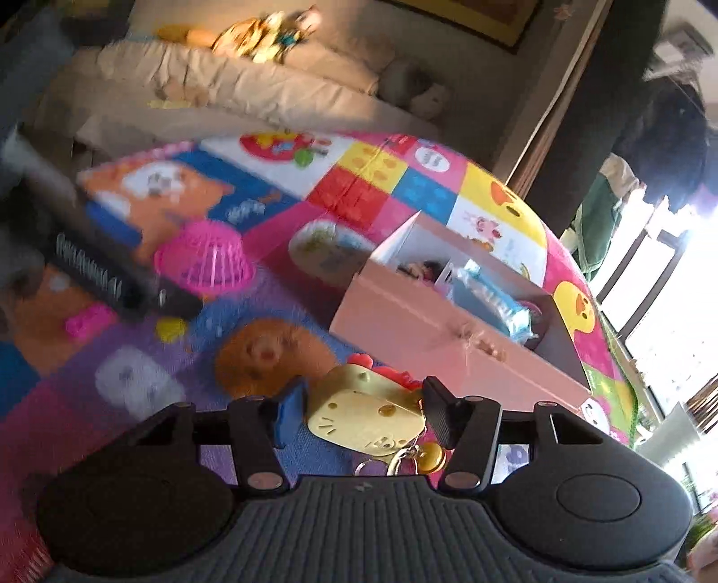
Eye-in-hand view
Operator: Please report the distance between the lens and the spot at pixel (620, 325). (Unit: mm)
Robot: 2201 mm
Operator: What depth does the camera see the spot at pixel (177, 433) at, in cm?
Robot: 6.9 cm
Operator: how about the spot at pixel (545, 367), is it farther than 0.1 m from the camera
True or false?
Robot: True
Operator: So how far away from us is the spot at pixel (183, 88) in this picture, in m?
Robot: 1.142 m
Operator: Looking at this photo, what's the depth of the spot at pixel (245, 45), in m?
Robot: 1.243 m
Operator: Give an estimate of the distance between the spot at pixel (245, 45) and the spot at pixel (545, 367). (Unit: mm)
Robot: 1847 mm
